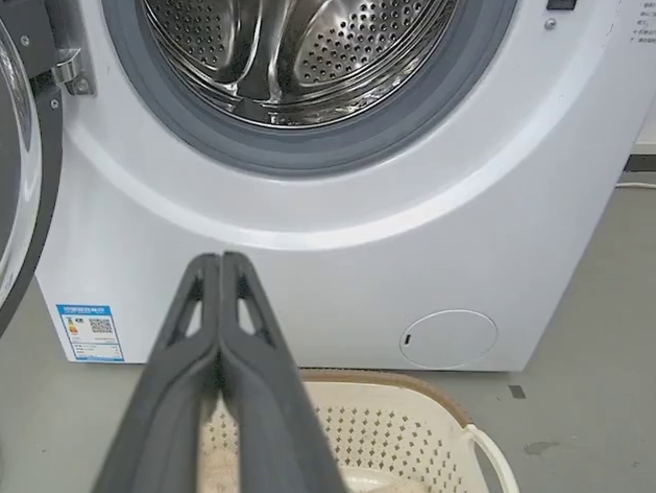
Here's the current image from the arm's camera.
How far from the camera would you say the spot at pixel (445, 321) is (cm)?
around 63.4 centimeters
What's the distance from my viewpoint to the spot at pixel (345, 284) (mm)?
around 584 millimeters
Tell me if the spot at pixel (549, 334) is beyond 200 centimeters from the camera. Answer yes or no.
no
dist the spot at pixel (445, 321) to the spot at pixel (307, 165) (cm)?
around 26.1 centimeters
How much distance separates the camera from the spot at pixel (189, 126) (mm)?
around 470 millimeters
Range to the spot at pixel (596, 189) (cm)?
around 52.8 centimeters
